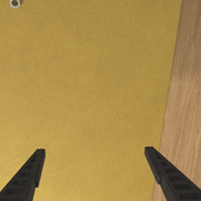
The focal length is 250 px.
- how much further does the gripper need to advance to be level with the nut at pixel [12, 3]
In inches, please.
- 10.9 in
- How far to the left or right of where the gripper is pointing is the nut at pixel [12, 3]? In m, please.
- left 0.125 m
